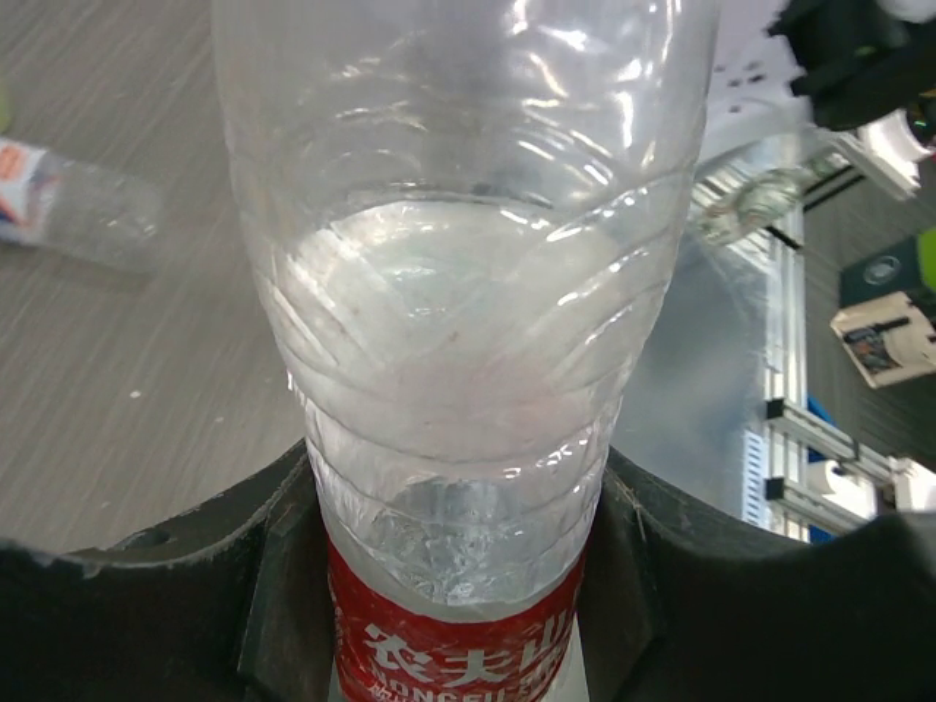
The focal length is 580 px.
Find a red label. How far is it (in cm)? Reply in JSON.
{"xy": [398, 654], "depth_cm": 9.7}
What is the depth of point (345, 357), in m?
0.083
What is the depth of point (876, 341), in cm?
250.5
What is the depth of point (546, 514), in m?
0.090
